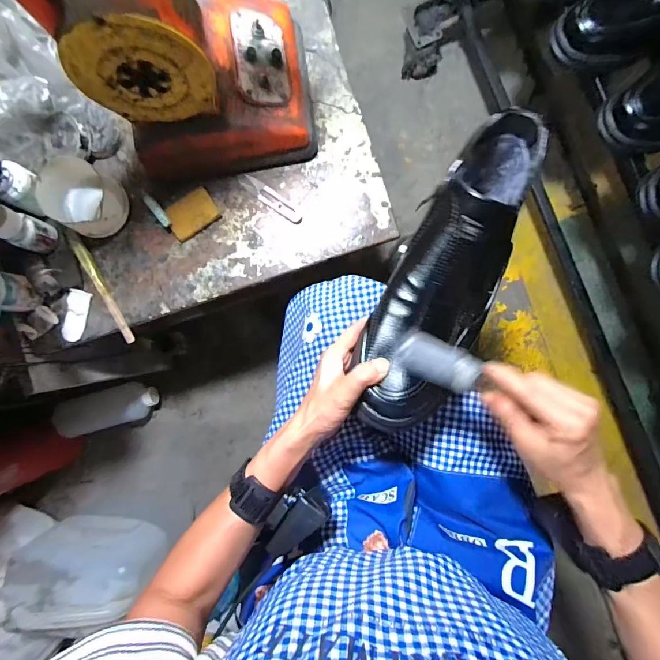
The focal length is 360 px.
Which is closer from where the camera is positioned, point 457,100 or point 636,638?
point 636,638

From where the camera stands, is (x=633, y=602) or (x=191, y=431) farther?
(x=191, y=431)

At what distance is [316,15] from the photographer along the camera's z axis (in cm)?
51.5

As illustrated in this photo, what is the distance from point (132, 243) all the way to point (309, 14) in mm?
413

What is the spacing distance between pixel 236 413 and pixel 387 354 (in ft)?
2.204

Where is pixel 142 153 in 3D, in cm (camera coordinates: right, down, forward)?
(-24.1, -22.7, 46.8)

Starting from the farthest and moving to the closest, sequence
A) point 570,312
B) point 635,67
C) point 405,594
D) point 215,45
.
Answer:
point 570,312, point 635,67, point 215,45, point 405,594

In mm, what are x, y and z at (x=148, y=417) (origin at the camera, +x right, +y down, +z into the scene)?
(-454, 219, 910)

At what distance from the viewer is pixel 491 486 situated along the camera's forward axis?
0.427 m

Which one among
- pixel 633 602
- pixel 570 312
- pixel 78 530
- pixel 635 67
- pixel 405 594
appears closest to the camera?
pixel 405 594

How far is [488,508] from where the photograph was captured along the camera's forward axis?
1.382 ft

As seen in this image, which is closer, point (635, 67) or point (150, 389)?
point (635, 67)

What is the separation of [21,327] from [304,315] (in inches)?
15.22

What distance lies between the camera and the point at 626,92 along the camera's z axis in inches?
19.15

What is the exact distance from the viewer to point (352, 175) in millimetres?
514

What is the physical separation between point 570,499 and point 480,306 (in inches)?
7.11

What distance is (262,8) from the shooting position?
451 millimetres

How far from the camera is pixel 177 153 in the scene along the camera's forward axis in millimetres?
462

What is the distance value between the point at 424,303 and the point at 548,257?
2.473ft

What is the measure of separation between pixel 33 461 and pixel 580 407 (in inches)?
39.28

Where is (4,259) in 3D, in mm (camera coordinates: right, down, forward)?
(-475, -103, 531)

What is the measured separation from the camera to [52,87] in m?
0.489

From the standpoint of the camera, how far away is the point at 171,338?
32.90 inches
